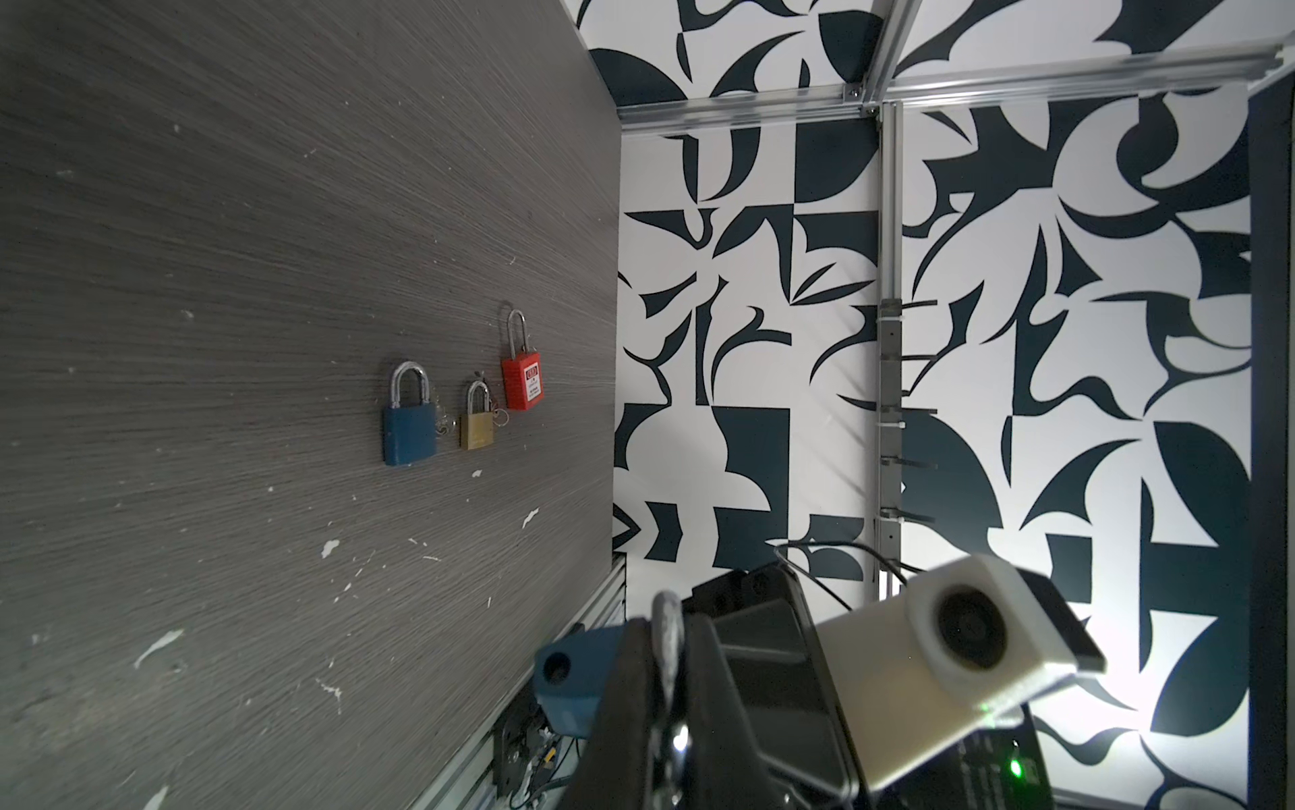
Input: What's the actual width across the blue padlock at pixel column 411, row 426?
Output: 38 mm
